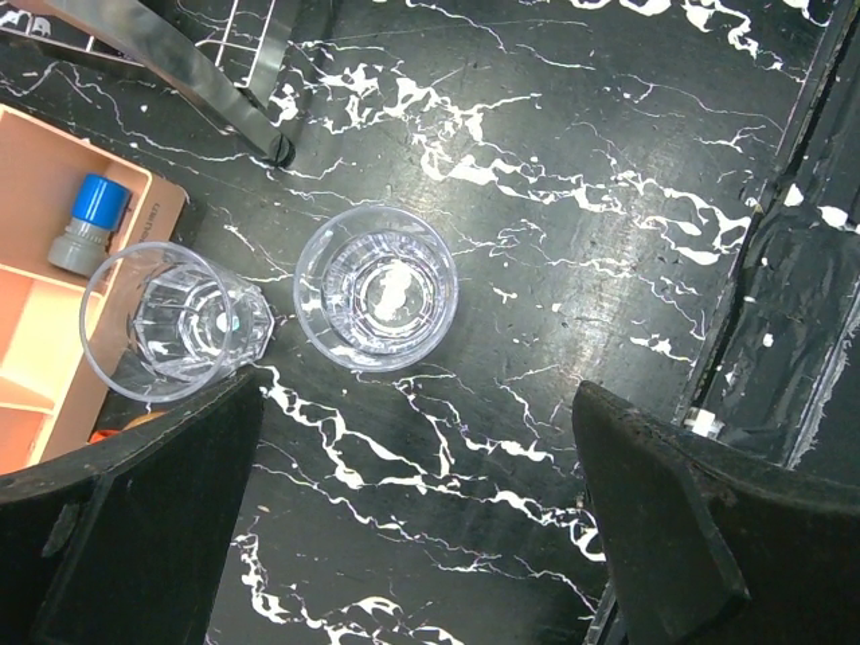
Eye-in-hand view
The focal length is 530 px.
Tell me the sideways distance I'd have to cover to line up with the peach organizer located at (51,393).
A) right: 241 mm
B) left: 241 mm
B) left: 241 mm

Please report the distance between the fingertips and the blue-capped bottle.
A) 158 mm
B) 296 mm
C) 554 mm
B) 296 mm

